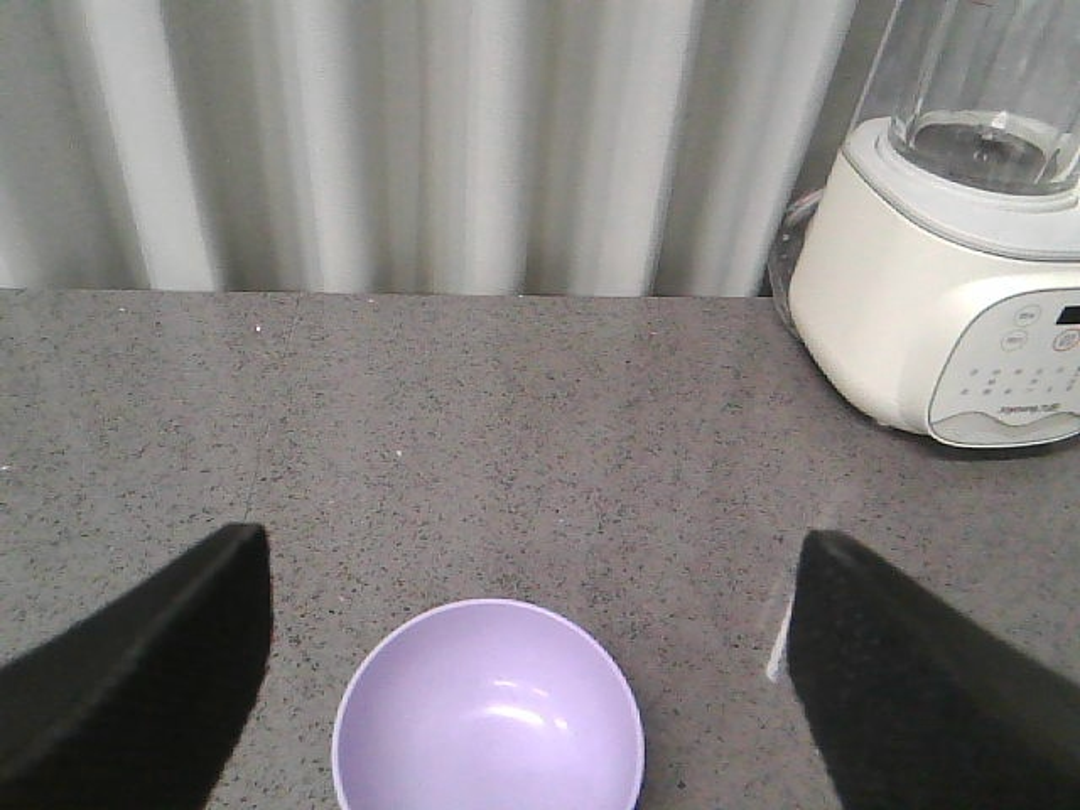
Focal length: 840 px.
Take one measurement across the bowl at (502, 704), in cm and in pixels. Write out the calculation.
Actual size ~ 13.0 cm
Endpoints: (341, 704), (635, 704)
Size in the image = 635 - 341 = 294 px
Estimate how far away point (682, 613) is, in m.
0.49
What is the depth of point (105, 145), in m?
0.66
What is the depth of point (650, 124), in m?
0.65
